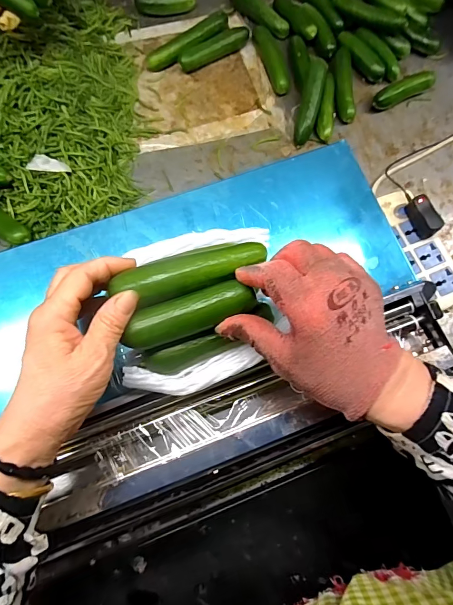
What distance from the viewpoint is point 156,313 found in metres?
0.278

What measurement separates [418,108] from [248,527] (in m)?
0.672

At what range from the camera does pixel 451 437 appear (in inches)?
9.33

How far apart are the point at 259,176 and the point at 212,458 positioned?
0.906ft

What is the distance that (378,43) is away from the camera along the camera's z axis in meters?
0.611

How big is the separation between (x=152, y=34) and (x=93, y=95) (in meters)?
0.177

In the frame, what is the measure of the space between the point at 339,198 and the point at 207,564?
37.6 centimetres

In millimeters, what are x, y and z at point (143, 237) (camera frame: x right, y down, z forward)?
(-83, -65, 366)

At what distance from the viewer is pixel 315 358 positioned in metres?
0.243

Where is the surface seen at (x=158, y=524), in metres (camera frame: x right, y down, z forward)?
(-0.065, 0.211, 0.349)

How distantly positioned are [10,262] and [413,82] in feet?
2.125

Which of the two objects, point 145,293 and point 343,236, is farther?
point 343,236

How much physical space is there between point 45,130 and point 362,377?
0.551 metres

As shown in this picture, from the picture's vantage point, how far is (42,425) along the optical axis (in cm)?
22.8

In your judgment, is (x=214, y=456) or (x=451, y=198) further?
(x=451, y=198)

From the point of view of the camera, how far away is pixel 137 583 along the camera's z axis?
0.331 metres

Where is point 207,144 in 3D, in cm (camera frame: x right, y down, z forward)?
(-3.1, -25.2, 58.4)

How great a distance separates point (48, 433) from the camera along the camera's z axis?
231 millimetres

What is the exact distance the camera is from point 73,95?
1.830 ft

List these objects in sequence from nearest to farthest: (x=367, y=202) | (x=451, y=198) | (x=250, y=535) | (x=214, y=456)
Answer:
1. (x=214, y=456)
2. (x=250, y=535)
3. (x=367, y=202)
4. (x=451, y=198)

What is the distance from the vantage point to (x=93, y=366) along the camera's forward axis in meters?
0.241

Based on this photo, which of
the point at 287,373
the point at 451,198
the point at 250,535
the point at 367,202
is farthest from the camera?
the point at 451,198

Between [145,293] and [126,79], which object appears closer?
[145,293]
